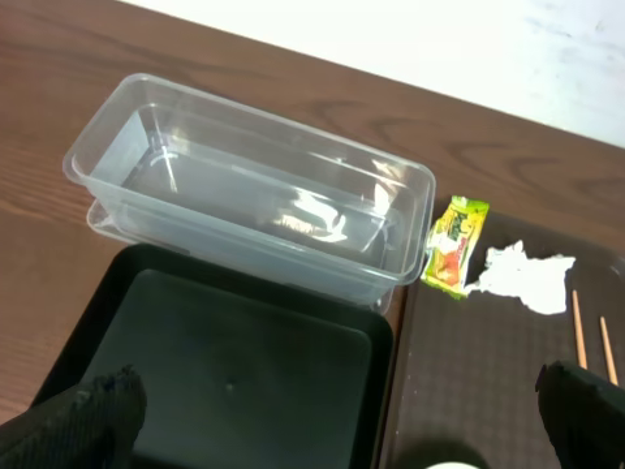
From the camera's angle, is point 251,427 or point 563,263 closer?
point 251,427

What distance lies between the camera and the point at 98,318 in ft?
1.262

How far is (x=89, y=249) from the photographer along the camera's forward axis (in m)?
0.439

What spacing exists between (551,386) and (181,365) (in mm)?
360

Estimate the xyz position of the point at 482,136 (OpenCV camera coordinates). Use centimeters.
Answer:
(24.5, -14.2, 59.4)

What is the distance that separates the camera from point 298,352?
1.357 feet

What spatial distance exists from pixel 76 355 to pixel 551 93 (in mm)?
653

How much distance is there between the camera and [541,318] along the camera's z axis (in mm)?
467

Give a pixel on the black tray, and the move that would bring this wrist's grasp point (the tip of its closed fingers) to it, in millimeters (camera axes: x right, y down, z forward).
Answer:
(232,378), offset (-78, 99, 299)

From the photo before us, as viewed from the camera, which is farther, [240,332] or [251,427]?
[240,332]

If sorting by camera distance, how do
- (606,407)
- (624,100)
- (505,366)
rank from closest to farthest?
(606,407)
(505,366)
(624,100)

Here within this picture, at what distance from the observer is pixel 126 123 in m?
0.424

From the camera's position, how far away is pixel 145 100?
435 millimetres

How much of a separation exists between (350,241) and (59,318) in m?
0.296

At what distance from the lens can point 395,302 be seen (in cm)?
45.2

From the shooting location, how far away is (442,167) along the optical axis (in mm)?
555

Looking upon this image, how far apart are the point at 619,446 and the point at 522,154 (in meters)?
0.598

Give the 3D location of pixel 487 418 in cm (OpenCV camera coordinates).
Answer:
(17.4, 18.3, 40.7)
